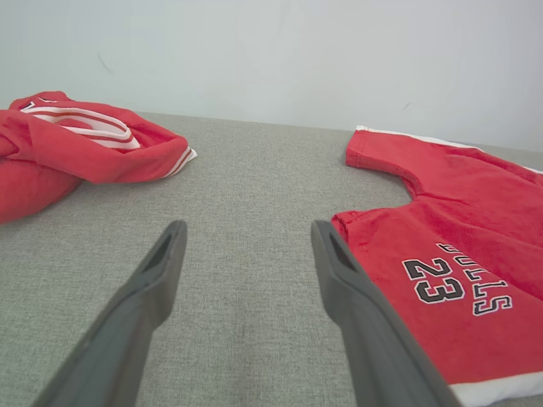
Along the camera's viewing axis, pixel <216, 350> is 178 millimeters out.
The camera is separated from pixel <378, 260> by 237 millimeters.
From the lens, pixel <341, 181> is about 316 millimeters away.
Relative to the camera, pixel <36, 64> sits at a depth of 514 millimeters.
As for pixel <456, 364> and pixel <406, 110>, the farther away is pixel <406, 110>.
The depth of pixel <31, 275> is 194 millimeters.
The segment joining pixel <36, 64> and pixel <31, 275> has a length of 510 millimeters.
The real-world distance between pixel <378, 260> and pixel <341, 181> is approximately 101 millimeters.
